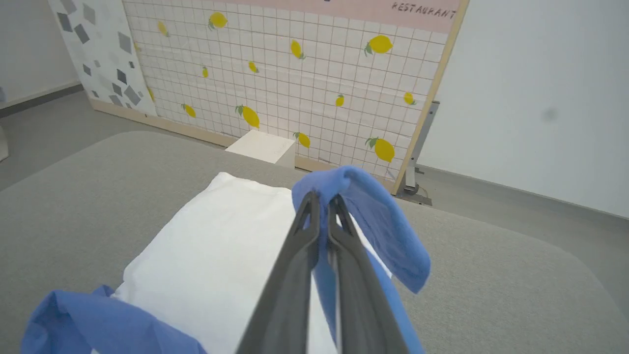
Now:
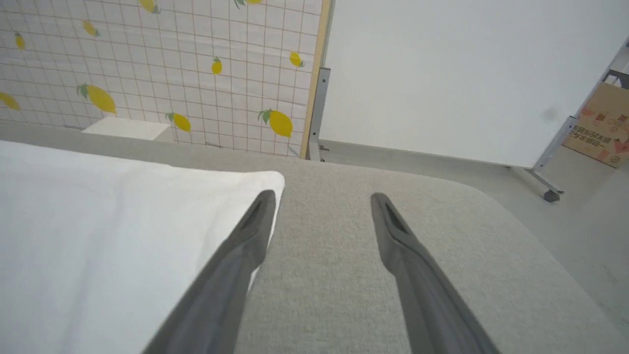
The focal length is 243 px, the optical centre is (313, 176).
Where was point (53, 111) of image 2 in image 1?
[217, 121]
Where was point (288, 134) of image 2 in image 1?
[389, 160]
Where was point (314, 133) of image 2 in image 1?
[413, 159]
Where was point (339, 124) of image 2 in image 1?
[439, 150]
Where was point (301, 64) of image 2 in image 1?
[413, 102]
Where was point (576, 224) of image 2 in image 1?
out of view
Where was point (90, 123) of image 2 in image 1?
[240, 132]
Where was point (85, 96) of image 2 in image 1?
[240, 114]
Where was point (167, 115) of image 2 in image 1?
[294, 133]
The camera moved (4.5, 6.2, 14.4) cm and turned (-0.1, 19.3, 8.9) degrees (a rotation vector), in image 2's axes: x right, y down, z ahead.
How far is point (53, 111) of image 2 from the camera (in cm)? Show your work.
Match in image 1: (217, 121)
Lens distortion: too large to triangulate
Depth by eye: about 79.4 cm
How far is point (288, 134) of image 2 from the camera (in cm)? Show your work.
Match in image 1: (389, 160)
Lens distortion: small
With the camera's turn undone = (389, 160) rotated by (0.1, -19.3, -8.9) degrees = (302, 155)
Shift in y = 155 - 134 = 21 px
Pixels from centre = 155 - 176 = -21 px
Depth = (focal length * move down - pixels from centre * move ahead) / shift = (243 * 6.2 - (-21) * 14.4) / 21 = (1506.6 - (-302.4)) / 21 = 1809 / 21 = 86.1 cm
